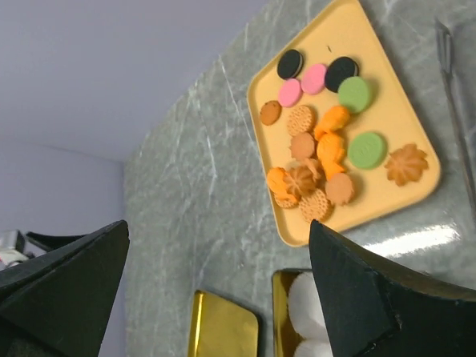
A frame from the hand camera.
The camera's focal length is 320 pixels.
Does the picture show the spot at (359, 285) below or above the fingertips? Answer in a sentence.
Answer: The spot at (359, 285) appears below the fingertips in the picture.
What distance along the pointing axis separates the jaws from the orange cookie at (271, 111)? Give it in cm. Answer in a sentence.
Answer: That'd be 34.7 cm.
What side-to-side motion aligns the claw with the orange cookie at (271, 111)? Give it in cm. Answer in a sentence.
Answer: That's 7.3 cm to the right.
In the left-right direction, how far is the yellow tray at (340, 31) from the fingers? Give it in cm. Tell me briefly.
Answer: Around 15.8 cm to the right.
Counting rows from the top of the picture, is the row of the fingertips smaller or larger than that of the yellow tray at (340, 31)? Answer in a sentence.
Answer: The row number is larger for the fingertips.
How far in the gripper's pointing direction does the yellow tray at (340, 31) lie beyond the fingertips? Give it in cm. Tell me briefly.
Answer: Close to 36.7 cm.
